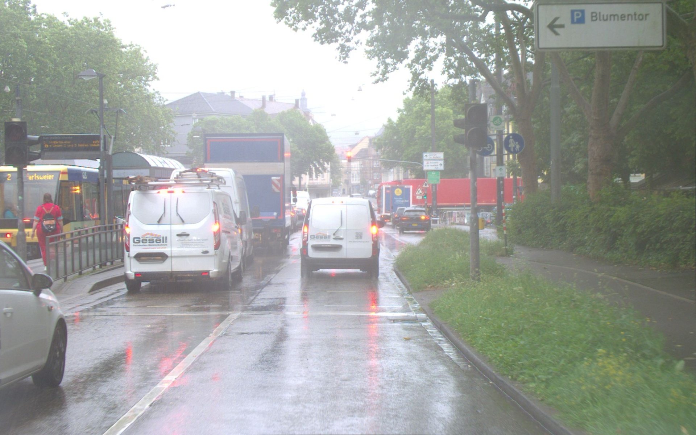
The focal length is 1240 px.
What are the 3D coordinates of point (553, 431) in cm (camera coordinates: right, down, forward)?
(150, 157, 896)

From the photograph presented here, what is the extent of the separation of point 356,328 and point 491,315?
38.2 feet

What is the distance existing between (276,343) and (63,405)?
2884 cm

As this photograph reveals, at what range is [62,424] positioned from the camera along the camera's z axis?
948 cm

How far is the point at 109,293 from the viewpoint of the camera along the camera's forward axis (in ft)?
78.3

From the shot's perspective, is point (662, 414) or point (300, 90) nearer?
point (662, 414)

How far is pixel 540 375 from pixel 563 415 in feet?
3.94

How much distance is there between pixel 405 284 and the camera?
26776mm

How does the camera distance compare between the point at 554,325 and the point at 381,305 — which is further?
the point at 381,305

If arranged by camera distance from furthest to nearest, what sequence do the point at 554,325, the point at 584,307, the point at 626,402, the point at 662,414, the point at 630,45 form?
the point at 630,45 → the point at 584,307 → the point at 554,325 → the point at 626,402 → the point at 662,414

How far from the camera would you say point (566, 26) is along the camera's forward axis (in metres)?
17.4

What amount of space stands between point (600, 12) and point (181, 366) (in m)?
10.2

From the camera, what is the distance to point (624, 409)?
827 centimetres

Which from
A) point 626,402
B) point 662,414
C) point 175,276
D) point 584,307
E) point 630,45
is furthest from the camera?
point 175,276

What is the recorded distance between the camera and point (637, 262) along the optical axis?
27785mm

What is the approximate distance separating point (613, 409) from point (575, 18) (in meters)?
9.79

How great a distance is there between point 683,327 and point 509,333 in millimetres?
3782

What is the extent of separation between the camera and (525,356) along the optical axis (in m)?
11.3

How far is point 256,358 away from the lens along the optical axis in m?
39.1

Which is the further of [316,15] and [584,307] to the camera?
[316,15]

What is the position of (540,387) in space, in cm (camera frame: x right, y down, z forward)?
(159, 141, 1014)

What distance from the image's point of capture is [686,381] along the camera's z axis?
960 centimetres

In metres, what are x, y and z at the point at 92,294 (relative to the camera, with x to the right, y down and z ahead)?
(-4.78, 1.52, 23.43)
